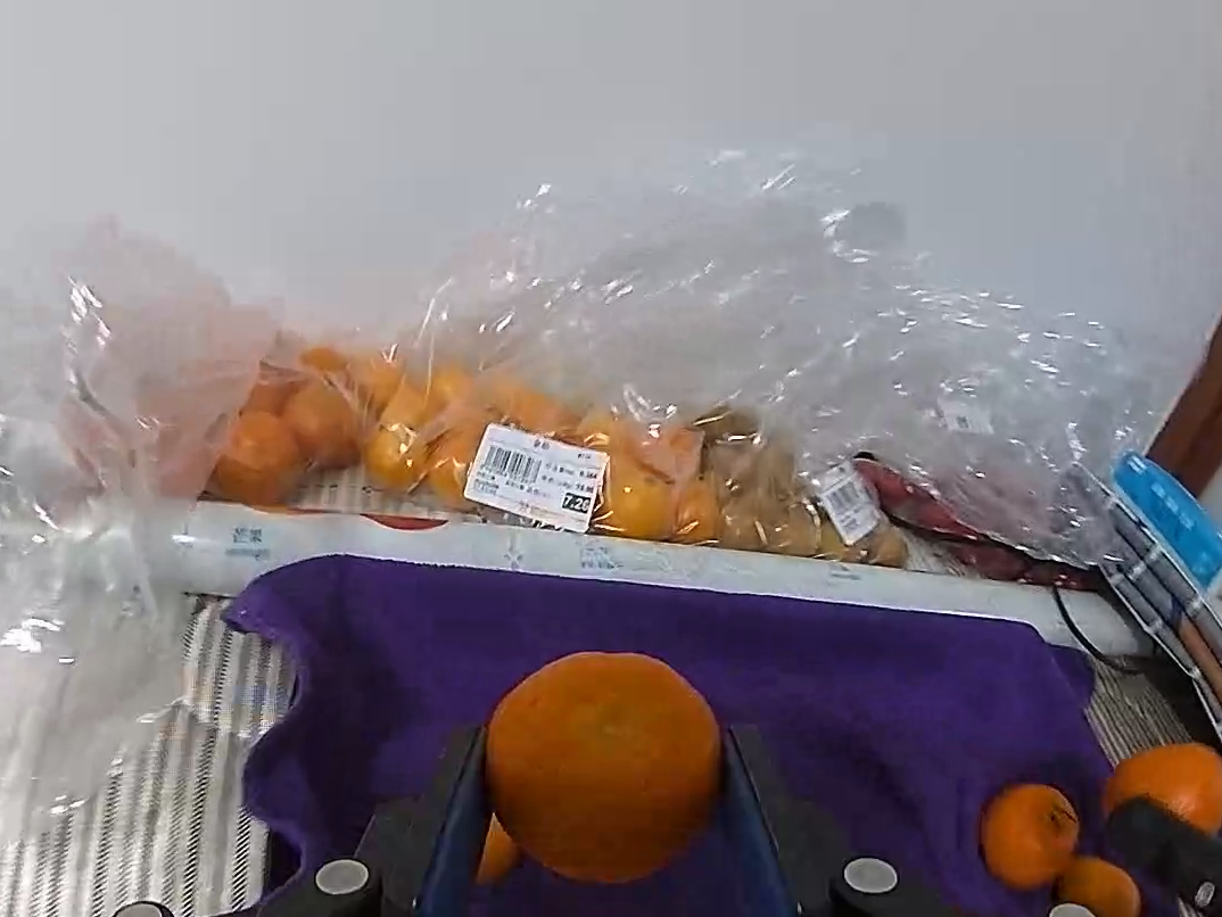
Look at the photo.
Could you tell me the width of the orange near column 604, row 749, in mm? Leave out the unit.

37

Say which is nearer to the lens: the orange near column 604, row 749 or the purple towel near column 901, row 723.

orange

